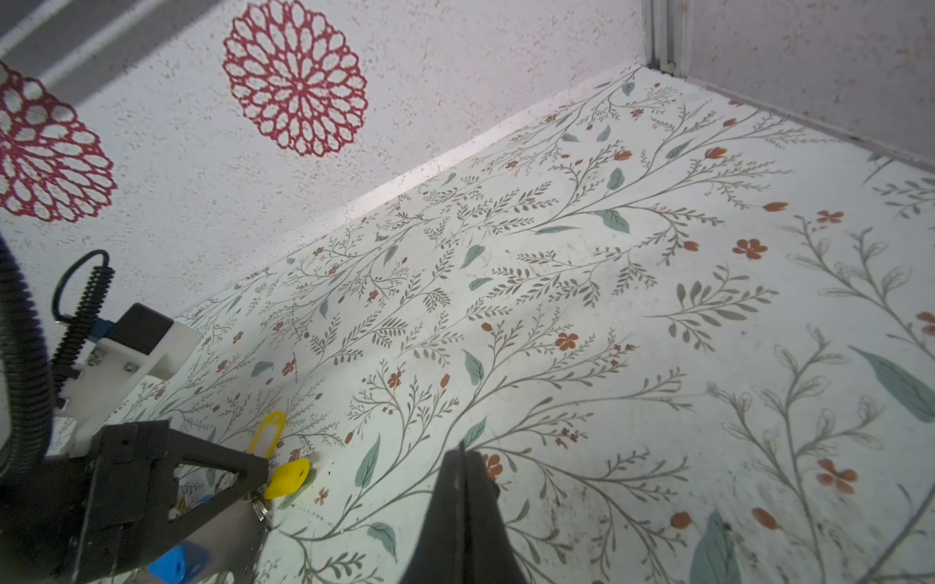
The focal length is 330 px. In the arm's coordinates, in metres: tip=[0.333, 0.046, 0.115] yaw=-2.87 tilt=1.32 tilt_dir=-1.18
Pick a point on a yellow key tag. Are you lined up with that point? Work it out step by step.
Yellow key tag: at (287, 479)
Spot straight below the gripper: (553, 545)
Gap right in the picture ≈ -0.186 m
Gap up in the picture ≈ 0.052 m
Picture right, in the arm's axes = (cos(yaw), sin(yaw)) = (cos(-2.87), sin(-2.87)) = (-0.963, -0.268)
Picture up, in the arm's axes = (-sin(yaw), cos(yaw)) = (0.268, -0.963)
Move = gap right * picture right + gap up * picture up = -0.186 * (-0.963, -0.268) + 0.052 * (0.268, -0.963) = (0.193, 0.000) m
New position = tip + move = (0.333, 0.046) + (0.193, 0.000) = (0.526, 0.046) m
Length of the move = sqrt(0.193^2 + 0.000^2) = 0.193 m
Lined up (within 0.02 m)? 0.193 >= 0.02, so no
